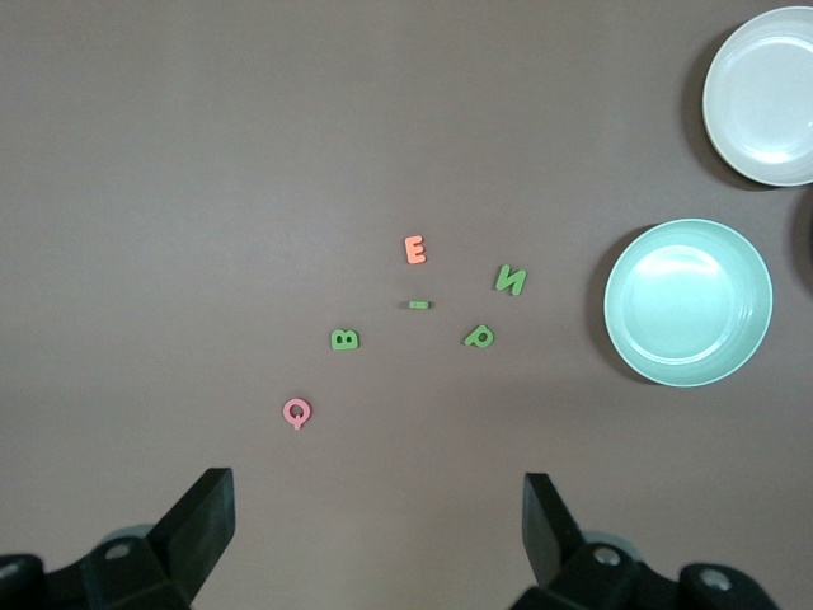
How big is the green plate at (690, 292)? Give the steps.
Physical size ≈ 19.7 cm
Edge pixels: (688, 219), (688, 385)
Size in pixels = 385 - 219 = 166 px
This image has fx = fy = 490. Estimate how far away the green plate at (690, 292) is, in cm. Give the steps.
Distance = focal length × physical size / size in pixels = 490 × 19.7 / 166 = 58.2 cm
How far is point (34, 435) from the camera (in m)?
0.622
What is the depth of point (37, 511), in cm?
62.9
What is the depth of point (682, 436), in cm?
61.2
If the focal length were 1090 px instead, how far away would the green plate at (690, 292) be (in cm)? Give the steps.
Distance = focal length × physical size / size in pixels = 1090 × 19.7 / 166 = 129.4 cm
